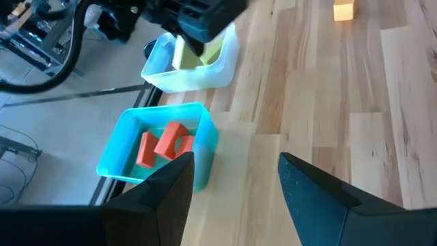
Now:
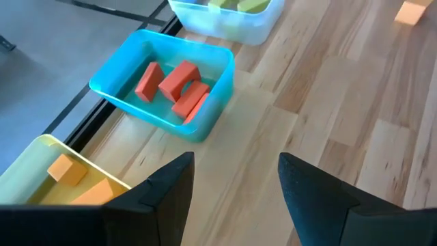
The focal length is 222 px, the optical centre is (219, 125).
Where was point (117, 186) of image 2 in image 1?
out of view
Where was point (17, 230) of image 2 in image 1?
on the gripper
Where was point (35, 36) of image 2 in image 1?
[55, 136]
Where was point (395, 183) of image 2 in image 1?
[386, 168]
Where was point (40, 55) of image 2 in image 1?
[63, 151]
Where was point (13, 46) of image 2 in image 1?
[40, 151]
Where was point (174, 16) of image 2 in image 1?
[153, 87]
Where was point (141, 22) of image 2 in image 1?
[139, 91]
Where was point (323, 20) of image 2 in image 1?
[275, 42]
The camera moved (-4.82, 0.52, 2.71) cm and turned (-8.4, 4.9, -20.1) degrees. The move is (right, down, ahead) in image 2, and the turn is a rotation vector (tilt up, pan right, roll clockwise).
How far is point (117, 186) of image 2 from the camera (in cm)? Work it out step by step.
Same point in image 1: out of view, so can't triangulate
Estimated depth ≈ 27.5 cm
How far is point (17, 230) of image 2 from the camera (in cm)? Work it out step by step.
Same point in image 1: it moves with the camera, so can't triangulate
Estimated depth ≈ 3.5 cm
